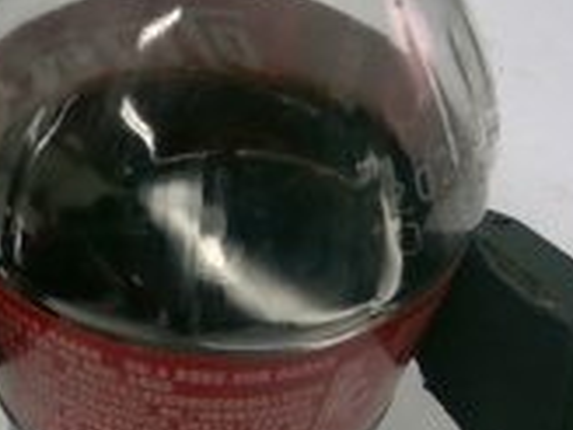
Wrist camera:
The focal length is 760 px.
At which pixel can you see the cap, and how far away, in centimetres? I can't see the cap here.
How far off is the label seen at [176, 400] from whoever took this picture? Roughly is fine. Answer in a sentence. I'd estimate 7 cm.
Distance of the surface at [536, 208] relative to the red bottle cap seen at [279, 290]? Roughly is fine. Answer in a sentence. I don't see a red bottle cap.
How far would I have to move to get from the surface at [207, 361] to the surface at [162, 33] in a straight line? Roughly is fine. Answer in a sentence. That's roughly 3 cm.
